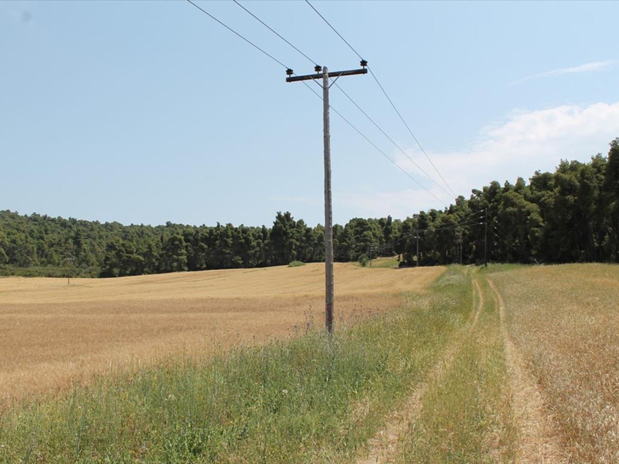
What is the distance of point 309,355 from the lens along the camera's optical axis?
33.0 feet

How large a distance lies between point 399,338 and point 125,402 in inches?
322

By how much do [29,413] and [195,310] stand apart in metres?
28.6

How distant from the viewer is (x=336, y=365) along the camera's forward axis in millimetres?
9240

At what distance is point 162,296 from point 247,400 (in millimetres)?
44924

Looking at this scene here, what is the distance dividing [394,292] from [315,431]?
3900 centimetres

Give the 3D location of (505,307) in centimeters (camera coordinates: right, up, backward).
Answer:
(1065, -412, -2623)

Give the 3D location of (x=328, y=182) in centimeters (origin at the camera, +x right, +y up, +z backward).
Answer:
(55, 144, -1399)

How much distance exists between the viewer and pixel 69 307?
128ft

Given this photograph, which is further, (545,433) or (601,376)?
(601,376)

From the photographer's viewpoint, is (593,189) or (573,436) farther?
(593,189)

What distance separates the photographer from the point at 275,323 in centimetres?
2581

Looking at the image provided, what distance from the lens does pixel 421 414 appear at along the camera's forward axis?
730 cm

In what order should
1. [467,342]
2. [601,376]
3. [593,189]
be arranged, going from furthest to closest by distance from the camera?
[593,189], [467,342], [601,376]

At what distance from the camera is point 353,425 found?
22.1ft

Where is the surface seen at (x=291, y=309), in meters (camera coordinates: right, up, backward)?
(-1.34, -5.60, -34.32)

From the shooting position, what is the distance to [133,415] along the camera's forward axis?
20.4ft

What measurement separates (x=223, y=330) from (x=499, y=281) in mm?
34250

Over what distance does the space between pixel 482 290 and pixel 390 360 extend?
106ft

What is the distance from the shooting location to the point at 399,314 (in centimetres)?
1899

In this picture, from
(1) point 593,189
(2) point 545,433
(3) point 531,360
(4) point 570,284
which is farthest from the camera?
(1) point 593,189

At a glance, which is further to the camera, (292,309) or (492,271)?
(492,271)

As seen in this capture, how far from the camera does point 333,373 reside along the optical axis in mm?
8832
